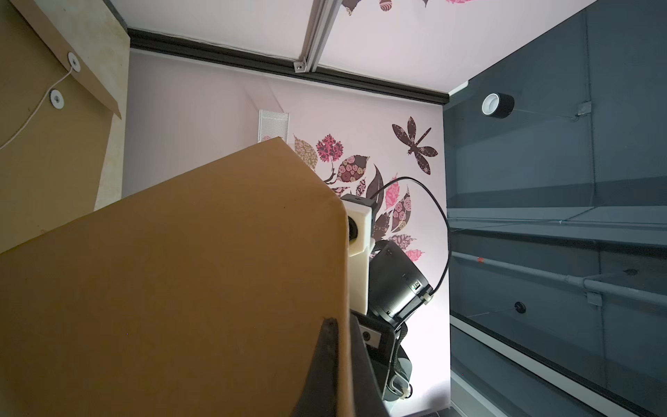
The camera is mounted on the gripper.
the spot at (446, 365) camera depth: 0.799 m
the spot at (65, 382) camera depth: 0.100 m
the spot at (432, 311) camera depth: 0.795 m
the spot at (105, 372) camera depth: 0.100 m
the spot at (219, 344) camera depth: 0.100 m
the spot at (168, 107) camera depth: 0.588 m
